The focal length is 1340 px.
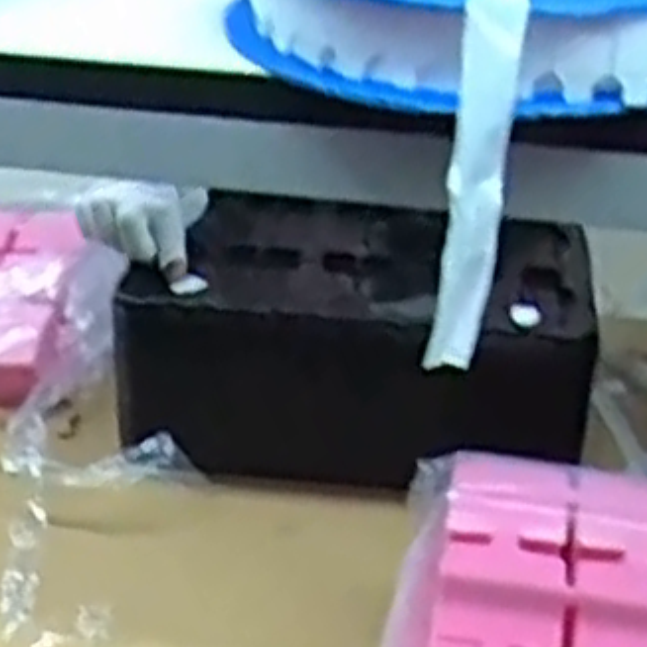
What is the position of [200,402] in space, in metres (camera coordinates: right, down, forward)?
(-0.093, 0.060, 1.011)

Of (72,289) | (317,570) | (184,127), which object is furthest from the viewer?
(72,289)

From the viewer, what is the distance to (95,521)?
3.238 feet

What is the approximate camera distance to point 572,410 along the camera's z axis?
1040mm

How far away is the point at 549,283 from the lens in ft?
3.374

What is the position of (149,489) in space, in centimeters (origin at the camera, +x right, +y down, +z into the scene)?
(-13.2, 12.6, 100.3)

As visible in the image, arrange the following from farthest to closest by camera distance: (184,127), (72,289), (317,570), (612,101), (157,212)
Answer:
(72,289)
(157,212)
(317,570)
(184,127)
(612,101)

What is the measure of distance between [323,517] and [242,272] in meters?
0.267

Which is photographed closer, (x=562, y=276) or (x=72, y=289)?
(x=562, y=276)

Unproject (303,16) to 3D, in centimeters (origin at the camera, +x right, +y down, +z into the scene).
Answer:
(-0.8, -11.3, 50.1)

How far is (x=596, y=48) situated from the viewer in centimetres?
45.7

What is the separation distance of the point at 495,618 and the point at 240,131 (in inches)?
14.03

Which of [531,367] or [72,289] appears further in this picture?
[72,289]

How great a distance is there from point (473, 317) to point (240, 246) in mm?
698

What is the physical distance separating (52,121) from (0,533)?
19.91 inches

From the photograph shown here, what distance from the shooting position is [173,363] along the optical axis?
3.322 feet

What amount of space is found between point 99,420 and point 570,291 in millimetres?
403

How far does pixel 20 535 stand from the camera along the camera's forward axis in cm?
98.2

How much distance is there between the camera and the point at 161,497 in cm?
99.9

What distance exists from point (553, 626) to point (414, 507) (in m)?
0.174

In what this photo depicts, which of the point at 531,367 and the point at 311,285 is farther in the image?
the point at 311,285

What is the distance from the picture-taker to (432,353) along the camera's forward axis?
1.494 feet

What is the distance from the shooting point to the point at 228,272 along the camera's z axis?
1148mm
